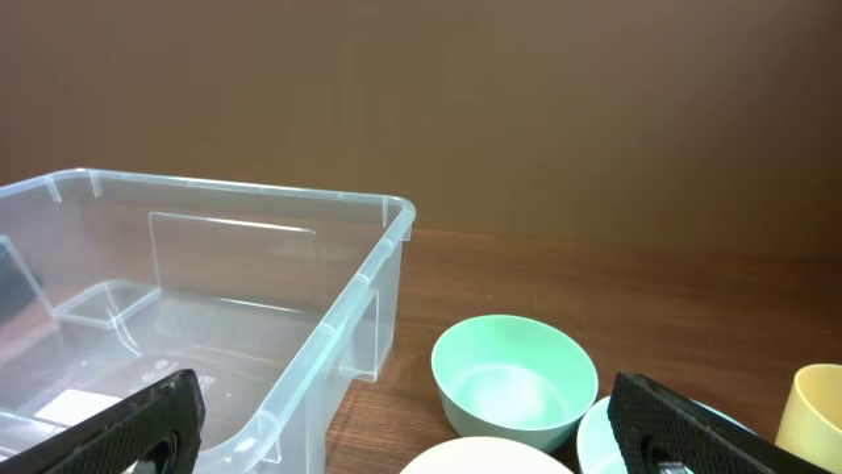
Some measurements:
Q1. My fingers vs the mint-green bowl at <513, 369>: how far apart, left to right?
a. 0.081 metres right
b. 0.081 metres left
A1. a. 0.081 metres right

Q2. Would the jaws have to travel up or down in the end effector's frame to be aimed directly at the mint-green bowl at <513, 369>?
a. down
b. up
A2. a. down

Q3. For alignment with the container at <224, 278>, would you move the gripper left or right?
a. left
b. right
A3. a. left

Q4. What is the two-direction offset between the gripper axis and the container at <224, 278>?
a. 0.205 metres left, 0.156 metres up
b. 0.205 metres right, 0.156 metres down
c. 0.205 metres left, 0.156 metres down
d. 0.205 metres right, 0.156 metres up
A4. c. 0.205 metres left, 0.156 metres down

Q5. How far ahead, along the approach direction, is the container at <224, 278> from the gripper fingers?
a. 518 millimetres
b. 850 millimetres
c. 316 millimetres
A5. c. 316 millimetres

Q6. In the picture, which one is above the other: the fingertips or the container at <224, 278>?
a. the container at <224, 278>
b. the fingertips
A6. a. the container at <224, 278>

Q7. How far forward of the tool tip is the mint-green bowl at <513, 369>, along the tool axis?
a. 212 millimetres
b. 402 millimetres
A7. a. 212 millimetres

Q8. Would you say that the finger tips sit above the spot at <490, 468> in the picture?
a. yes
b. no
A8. a. yes

